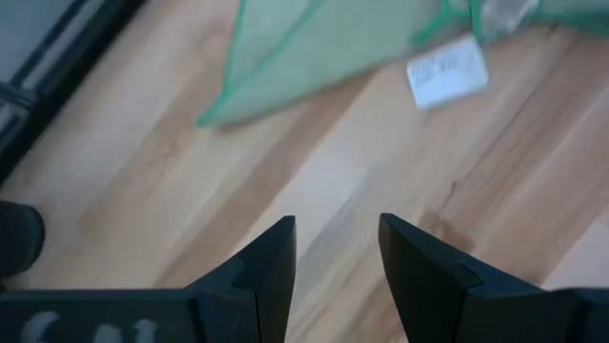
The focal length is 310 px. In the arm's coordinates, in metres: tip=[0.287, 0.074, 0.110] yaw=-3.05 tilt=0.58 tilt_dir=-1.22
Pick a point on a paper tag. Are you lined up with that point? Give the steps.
Paper tag: at (449, 71)
Spot straight below the gripper: (349, 234)
Gap right in the picture ≈ 0.078 m
Gap up in the picture ≈ 0.117 m
Picture right, in the arm's axes = (cos(yaw), sin(yaw)) = (cos(-3.05), sin(-3.05)) = (-0.996, -0.091)
Picture up, in the arm's axes = (-sin(yaw), cos(yaw)) = (0.091, -0.996)
Move = gap right × picture right + gap up × picture up = 0.078 × (-0.996, -0.091) + 0.117 × (0.091, -0.996) = (-0.067, -0.124) m
Goal = tip + move = (0.287, 0.074) + (-0.067, -0.124) = (0.220, -0.050) m
Length of the move = √((-0.067)² + (-0.124)²) = 0.141 m
Lined up (within 0.02 m)? 0.141 ≥ 0.02, so no
